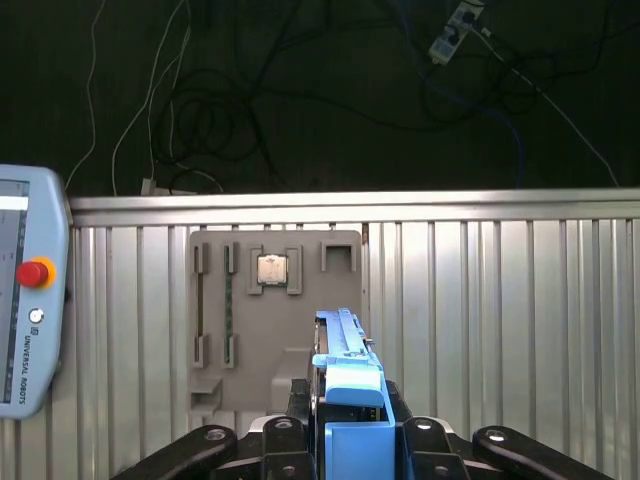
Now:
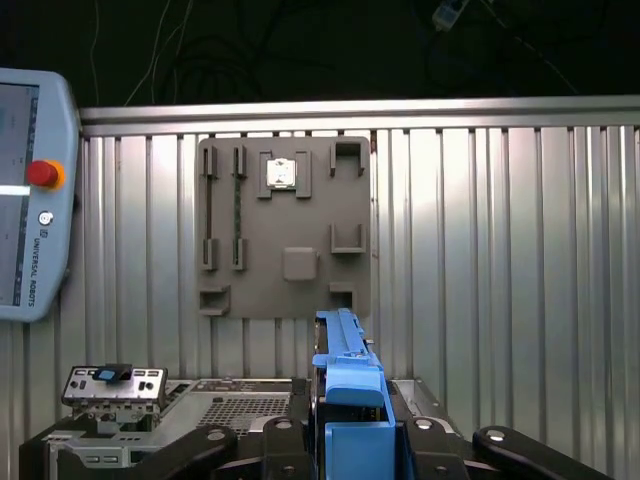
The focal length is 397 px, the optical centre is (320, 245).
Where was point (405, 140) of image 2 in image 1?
[397, 232]
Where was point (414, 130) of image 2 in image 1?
[406, 223]
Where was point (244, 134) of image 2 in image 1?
[235, 226]
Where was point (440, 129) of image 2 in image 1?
[432, 222]
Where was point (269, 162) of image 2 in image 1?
[260, 259]
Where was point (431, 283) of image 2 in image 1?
[422, 376]
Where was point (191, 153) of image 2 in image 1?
[182, 245]
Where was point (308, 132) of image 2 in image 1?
[299, 224]
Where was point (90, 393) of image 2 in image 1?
out of view
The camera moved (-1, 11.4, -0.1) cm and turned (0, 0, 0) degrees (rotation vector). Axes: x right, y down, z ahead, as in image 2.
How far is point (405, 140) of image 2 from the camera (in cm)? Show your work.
In image 1: (397, 232)
Lens distortion: small
Without the rotation = (397, 232) rotated by (0, 0, 0) degrees = (397, 232)
Disparity in y = 232 - 140 = 92 px
Pixels from centre = 232 - 245 = -13 px
Depth = (focal length * move down - pixels from centre * move ahead) / disparity = (397 * 11.4 - (-13) * (-0.1)) / 92 = (4525.8 - 1.3) / 92 = 4524.5 / 92 = 49.2 cm
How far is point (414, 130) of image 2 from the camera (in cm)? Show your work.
In image 1: (406, 223)
Lens distortion: small
Without the rotation = (406, 223) rotated by (0, 0, 0) degrees = (406, 223)
Disparity in y = 223 - 130 = 93 px
Pixels from centre = 223 - 245 = -22 px
Depth = (focal length * move down - pixels from centre * move ahead) / disparity = (397 * 11.4 - (-22) * (-0.1)) / 93 = (4525.8 - 2.2) / 93 = 4523.6 / 93 = 48.6 cm
